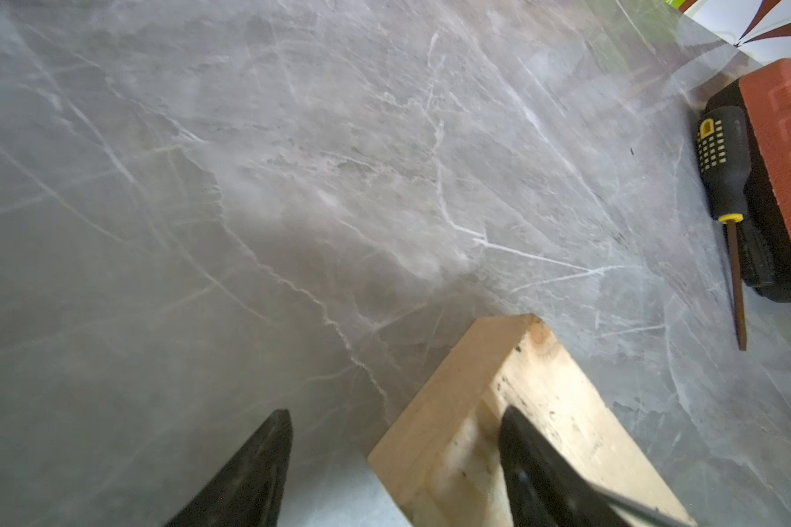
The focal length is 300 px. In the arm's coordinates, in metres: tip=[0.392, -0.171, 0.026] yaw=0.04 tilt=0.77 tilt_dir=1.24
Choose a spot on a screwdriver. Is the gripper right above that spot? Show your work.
Screwdriver: pixel (720, 136)
Going straight down, the gripper lands at: (369, 407)
Error right in the image ≈ 0.301 m
Error up in the image ≈ 0.179 m
Image right, in the arm's axes = (cos(yaw), sin(yaw)) = (cos(0.04), sin(0.04)) = (0.999, 0.040)
Image up, in the arm's axes = (-sin(yaw), cos(yaw)) = (-0.040, 0.999)
Move = error right * image right + error up * image up = 0.301 * (0.999, 0.040) + 0.179 * (-0.040, 0.999) = (0.294, 0.191) m
Target = tip + move = (0.392, -0.171) + (0.294, 0.191) = (0.686, 0.020) m
Length of the move = sqrt(0.294^2 + 0.191^2) = 0.351 m
Lined up (within 0.02 m)? 0.351 >= 0.02, so no
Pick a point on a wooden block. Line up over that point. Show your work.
Wooden block: pixel (433, 460)
Going straight down, the gripper lands at: (369, 407)
Error right in the image ≈ 0.011 m
Error up in the image ≈ -0.007 m
Image right, in the arm's axes = (cos(yaw), sin(yaw)) = (cos(0.04), sin(0.04)) = (0.999, 0.040)
Image up, in the arm's axes = (-sin(yaw), cos(yaw)) = (-0.040, 0.999)
Move = error right * image right + error up * image up = 0.011 * (0.999, 0.040) + (-0.007) * (-0.040, 0.999) = (0.011, -0.007) m
Target = tip + move = (0.392, -0.171) + (0.011, -0.007) = (0.403, -0.178) m
Length of the move = sqrt(0.011^2 + (-0.007)^2) = 0.013 m
Already lined up (within 0.02 m)? 0.013 < 0.02, so yes
